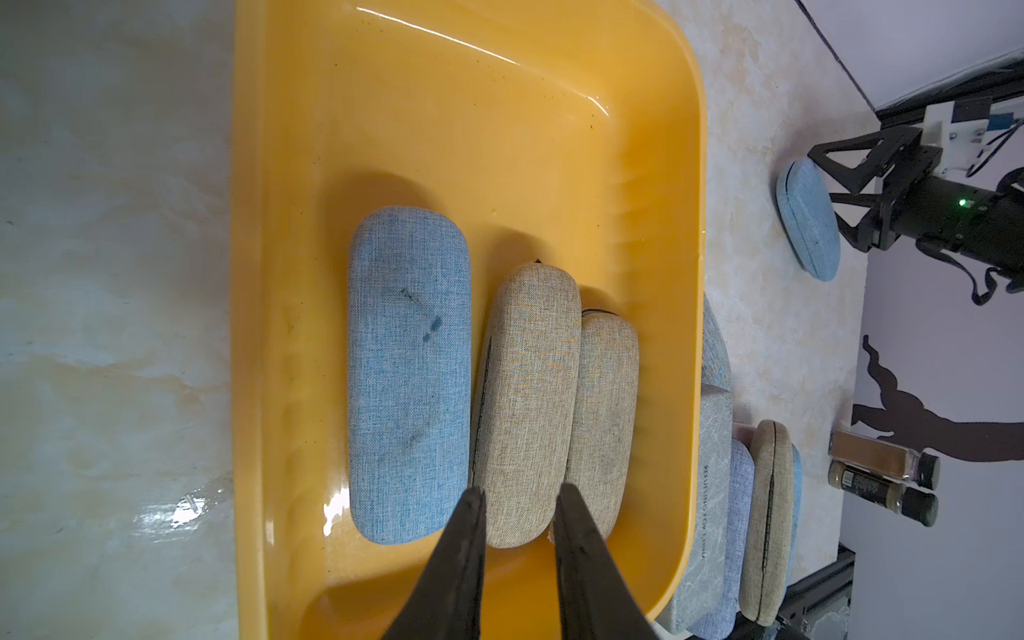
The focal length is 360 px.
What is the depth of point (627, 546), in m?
0.254
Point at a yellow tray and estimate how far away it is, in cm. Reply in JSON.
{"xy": [517, 116], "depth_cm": 23.4}
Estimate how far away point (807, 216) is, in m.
0.416
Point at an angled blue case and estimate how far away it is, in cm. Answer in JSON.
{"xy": [410, 369], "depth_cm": 16.8}
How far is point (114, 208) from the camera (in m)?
0.144
